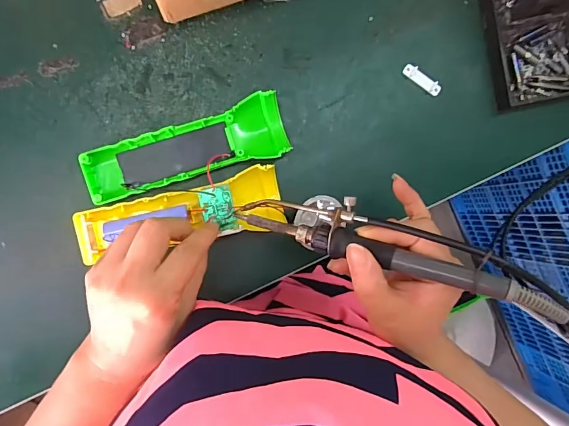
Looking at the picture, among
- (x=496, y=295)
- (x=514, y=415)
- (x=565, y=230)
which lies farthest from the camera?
(x=565, y=230)

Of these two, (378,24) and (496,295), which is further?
(378,24)

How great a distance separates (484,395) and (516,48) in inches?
11.40

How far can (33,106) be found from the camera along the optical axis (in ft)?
1.06

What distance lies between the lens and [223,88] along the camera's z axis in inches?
13.58

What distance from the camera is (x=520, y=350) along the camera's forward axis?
1141 mm

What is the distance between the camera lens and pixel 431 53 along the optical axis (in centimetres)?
36.8

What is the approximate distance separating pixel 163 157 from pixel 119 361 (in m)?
0.20

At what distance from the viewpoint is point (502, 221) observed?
0.97 m

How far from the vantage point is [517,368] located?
1.18 m

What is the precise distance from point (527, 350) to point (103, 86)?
120.5cm

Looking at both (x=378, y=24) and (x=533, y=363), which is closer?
(x=378, y=24)

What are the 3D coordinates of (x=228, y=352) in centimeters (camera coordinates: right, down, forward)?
(-3.1, 7.6, 22.3)

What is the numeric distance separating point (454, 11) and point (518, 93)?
9.1 cm

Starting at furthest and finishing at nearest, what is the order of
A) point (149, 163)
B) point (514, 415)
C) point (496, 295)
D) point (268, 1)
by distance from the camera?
point (149, 163) → point (268, 1) → point (514, 415) → point (496, 295)

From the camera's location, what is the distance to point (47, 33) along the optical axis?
1.067ft

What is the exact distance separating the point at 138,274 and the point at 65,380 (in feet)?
0.34

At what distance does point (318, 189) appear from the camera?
0.36 m

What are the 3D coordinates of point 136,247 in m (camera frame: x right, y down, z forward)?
(-0.092, 0.021, 0.250)

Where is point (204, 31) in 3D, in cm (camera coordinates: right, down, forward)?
(-6.7, -15.1, 34.1)

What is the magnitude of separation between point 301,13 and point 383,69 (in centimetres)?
8.6

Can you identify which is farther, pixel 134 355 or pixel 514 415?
pixel 514 415

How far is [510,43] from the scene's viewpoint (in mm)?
369
